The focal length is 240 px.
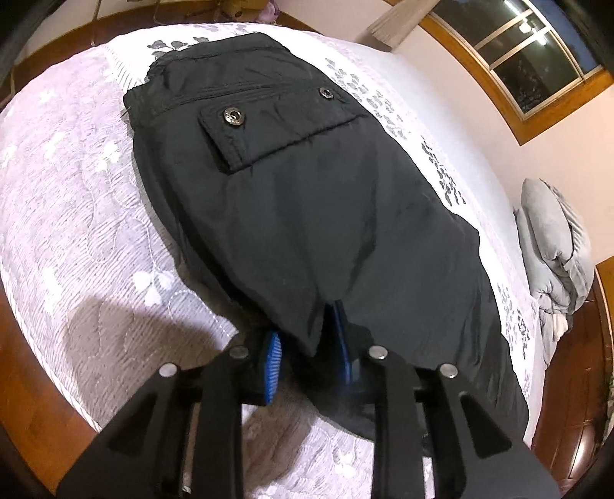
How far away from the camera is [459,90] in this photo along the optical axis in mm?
1253

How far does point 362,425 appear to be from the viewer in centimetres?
12.0

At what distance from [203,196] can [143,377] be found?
0.091 meters

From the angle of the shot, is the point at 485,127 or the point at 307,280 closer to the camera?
the point at 307,280

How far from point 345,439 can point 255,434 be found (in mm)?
68

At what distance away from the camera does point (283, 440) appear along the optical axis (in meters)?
0.105

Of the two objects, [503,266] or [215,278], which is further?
[503,266]

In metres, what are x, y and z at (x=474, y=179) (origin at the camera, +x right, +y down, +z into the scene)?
(0.604, -0.266, 0.674)

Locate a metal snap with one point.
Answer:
(233, 116)

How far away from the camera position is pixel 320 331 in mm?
105

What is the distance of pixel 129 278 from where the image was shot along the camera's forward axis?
91mm

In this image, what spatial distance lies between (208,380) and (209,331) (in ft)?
0.162

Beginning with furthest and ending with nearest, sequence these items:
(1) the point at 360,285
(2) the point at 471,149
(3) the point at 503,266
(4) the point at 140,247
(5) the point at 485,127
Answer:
(5) the point at 485,127
(2) the point at 471,149
(3) the point at 503,266
(1) the point at 360,285
(4) the point at 140,247

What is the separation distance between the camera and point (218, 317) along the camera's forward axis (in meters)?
0.112

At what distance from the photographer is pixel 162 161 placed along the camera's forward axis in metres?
0.085

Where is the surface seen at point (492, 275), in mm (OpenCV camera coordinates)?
(421, 53, 417)

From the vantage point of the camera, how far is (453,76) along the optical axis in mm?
1203

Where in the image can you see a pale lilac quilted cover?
[77, 215]

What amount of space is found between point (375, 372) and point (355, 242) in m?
0.078

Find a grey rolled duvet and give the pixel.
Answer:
(553, 242)

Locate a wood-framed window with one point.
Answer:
(518, 58)
